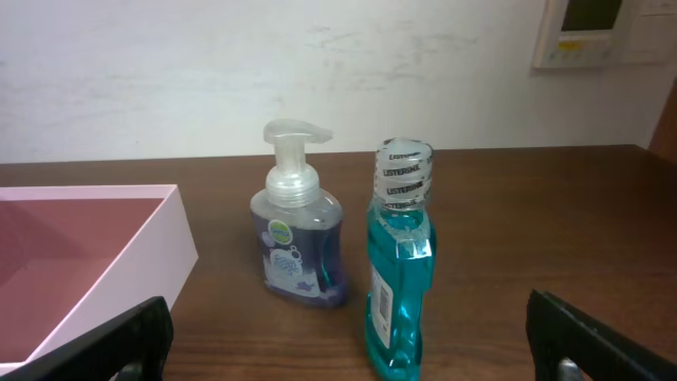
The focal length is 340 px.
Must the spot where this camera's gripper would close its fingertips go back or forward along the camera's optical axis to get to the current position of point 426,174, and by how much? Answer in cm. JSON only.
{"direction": "forward", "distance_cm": 9.0}

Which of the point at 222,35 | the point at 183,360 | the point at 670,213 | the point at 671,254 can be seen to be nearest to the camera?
the point at 183,360

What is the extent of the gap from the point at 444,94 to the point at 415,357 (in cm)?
45.2

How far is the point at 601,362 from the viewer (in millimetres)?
67

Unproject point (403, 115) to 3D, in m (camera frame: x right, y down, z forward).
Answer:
(0.117, -0.126, 0.588)

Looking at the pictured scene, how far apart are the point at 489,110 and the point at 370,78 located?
211 mm

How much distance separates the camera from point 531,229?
410 mm

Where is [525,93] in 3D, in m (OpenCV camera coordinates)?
(0.316, -0.159, 0.567)

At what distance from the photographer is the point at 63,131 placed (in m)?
0.606

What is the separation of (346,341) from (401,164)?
175 mm

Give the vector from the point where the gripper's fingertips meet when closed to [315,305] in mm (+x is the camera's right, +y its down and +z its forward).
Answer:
(-18, 71, 220)

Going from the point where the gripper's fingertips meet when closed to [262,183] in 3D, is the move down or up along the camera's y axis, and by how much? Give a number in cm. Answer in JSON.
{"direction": "up", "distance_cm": 4.4}

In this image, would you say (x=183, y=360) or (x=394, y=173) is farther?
(x=183, y=360)

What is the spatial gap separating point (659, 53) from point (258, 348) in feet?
2.326

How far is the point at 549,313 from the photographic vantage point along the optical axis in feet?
0.270

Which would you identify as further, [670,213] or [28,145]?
[28,145]

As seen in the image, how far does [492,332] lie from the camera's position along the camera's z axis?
0.939 feet

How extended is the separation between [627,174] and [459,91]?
28.5 centimetres

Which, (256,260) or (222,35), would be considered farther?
(222,35)

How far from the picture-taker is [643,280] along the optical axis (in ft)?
1.087

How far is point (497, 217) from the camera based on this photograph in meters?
0.434

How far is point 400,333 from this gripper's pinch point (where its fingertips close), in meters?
0.142

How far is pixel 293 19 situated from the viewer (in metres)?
0.517

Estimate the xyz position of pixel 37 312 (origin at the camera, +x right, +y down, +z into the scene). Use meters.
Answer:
(-0.278, 0.115, 0.317)

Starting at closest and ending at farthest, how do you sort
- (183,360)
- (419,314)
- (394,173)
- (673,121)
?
1. (394,173)
2. (419,314)
3. (183,360)
4. (673,121)

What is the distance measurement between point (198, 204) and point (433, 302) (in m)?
0.337

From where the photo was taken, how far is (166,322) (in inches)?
3.65
